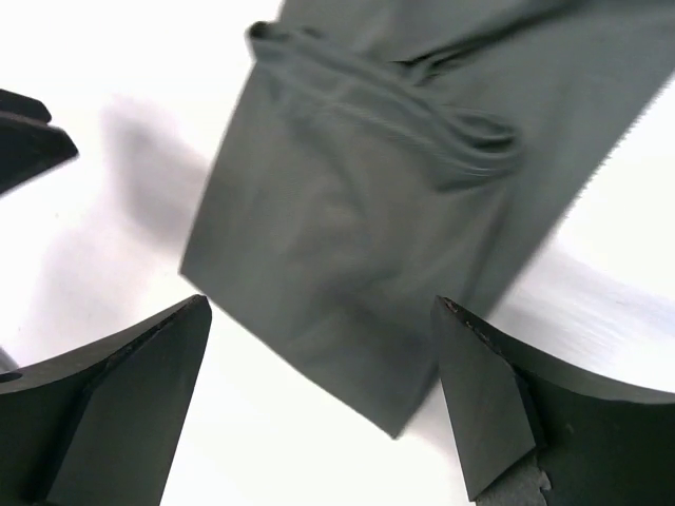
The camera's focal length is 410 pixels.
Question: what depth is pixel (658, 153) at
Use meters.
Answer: About 0.185 m.

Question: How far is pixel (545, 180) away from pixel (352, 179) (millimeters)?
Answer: About 108 mm.

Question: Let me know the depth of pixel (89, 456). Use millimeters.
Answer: About 77 mm.

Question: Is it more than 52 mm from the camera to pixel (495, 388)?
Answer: Yes.

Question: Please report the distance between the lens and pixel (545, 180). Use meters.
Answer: About 0.207 m.

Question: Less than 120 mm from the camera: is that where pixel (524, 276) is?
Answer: No.

